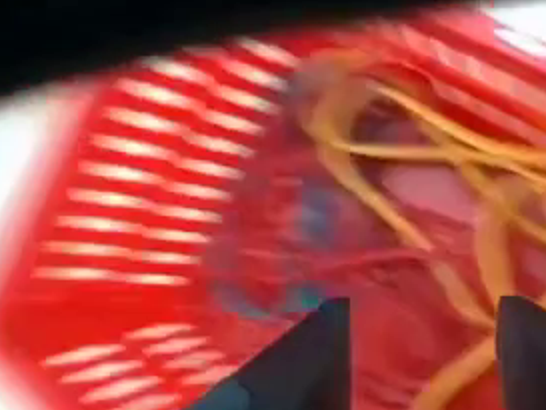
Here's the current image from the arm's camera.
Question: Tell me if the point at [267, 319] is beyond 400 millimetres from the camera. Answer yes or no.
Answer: no

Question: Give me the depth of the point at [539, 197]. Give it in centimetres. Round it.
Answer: roughly 14 centimetres

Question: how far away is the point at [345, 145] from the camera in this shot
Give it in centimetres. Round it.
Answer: roughly 17 centimetres

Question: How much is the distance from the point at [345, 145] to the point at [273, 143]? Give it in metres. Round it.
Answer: roughly 0.02 metres

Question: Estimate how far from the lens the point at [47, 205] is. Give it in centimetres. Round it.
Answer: roughly 16 centimetres

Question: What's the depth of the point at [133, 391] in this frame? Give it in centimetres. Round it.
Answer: roughly 16 centimetres

